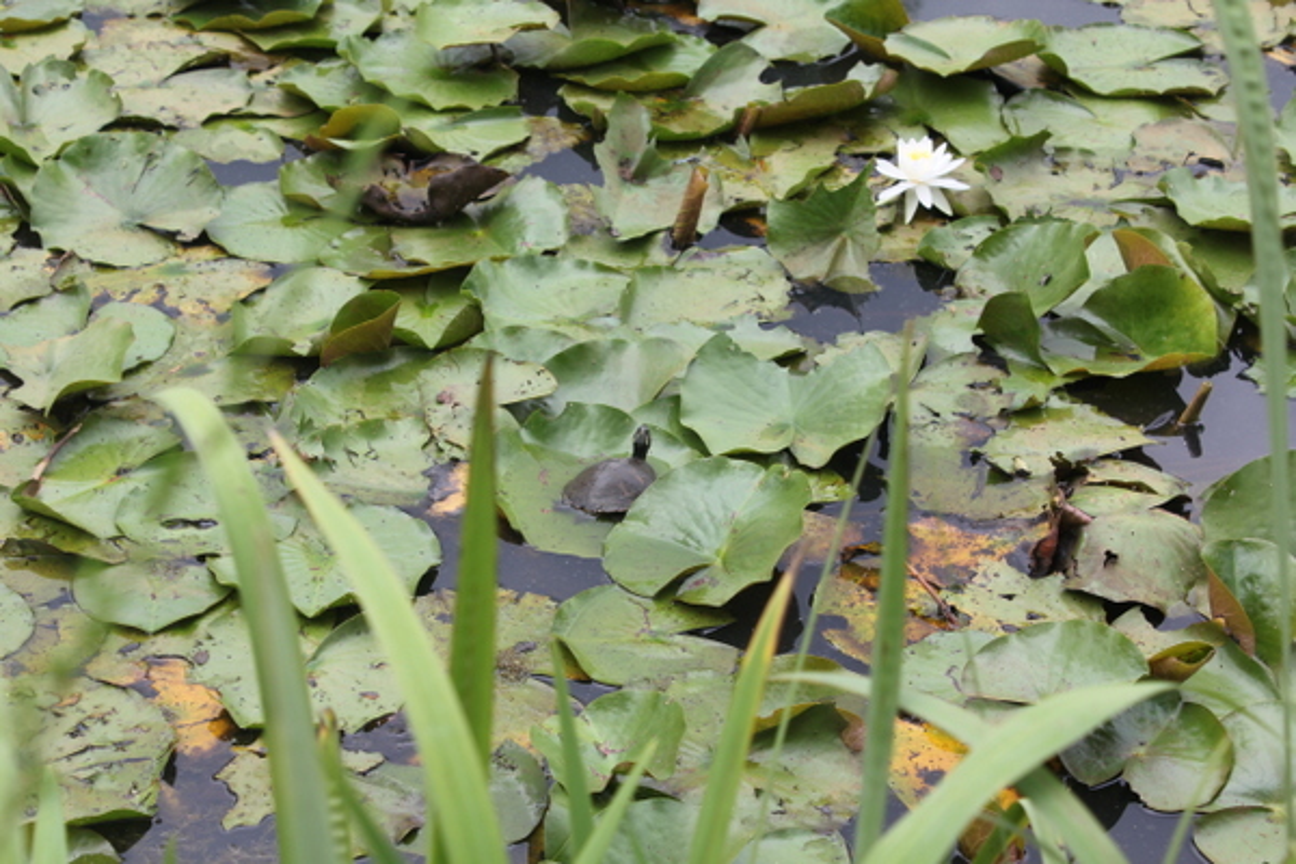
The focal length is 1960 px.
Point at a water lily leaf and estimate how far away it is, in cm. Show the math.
Pixel: (783, 402)
Opposite edges: (683, 400), (886, 402)
Size in the image = sqrt((886 - 683)^2 + (402 - 400)^2) = 203 px
Actual size: about 20.3 cm
Distance from the camera = focal length * actual size / size in the image = 1960 * 20.3 / 203 = 196.0 cm
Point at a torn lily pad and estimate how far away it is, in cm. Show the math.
Pixel: (124, 197)
Opposite edges: (33, 204), (219, 193)
Size in the image = sqrt((219 - 33)^2 + (204 - 193)^2) = 186 px
Actual size: about 21.2 cm
Distance from the camera = focal length * actual size / size in the image = 1960 * 21.2 / 186 = 223.4 cm
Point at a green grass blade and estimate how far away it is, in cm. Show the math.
Pixel: (888, 627)
Opposite edges: (862, 856), (910, 325)
Size in the image = sqrt((910 - 862)^2 + (856 - 325)^2) = 533 px
Actual size: about 32.6 cm
Distance from the camera = focal length * actual size / size in the image = 1960 * 32.6 / 533 = 119.9 cm
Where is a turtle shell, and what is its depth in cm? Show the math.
Pixel: (612, 482)
Opposite edges: (573, 506), (646, 454)
Size in the image = sqrt((646 - 573)^2 + (506 - 454)^2) = 90 px
Actual size: about 8.6 cm
Distance from the camera = focal length * actual size / size in the image = 1960 * 8.6 / 90 = 187.3 cm
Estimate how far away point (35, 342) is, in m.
2.045
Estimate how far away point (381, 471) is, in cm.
192.1
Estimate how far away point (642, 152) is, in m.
2.298
